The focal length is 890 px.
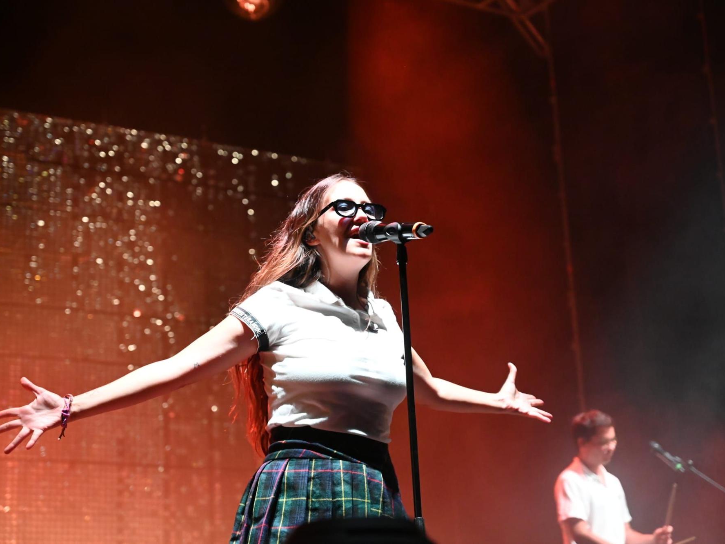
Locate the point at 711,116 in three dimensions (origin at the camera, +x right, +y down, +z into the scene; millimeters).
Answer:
(1827, -816, 4683)

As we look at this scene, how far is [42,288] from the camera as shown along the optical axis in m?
4.22

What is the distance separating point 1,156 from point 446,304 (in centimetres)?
257

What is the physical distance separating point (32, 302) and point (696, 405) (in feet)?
11.2

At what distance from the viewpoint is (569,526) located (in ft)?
13.8

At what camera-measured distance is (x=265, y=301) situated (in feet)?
6.67

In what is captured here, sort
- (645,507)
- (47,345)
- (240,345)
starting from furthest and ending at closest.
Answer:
1. (645,507)
2. (47,345)
3. (240,345)

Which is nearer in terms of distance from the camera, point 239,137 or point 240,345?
point 240,345

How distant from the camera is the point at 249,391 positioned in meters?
2.18

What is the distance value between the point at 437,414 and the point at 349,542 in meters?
4.46

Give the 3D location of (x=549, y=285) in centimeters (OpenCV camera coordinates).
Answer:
(116, 8, 556)

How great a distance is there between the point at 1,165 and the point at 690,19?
11.9 ft

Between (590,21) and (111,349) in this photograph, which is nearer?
(111,349)

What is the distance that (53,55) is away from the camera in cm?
446

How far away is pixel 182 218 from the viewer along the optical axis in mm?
4618

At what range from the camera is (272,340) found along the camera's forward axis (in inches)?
78.5

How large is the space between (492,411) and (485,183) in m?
3.40

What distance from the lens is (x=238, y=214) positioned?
478 centimetres

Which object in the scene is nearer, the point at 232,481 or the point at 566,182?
the point at 232,481

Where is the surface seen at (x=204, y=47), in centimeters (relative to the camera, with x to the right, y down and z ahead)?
(-85, -121, 479)

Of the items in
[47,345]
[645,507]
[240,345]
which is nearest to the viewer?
[240,345]

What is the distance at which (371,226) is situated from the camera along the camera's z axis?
6.79 ft

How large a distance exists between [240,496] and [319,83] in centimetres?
232
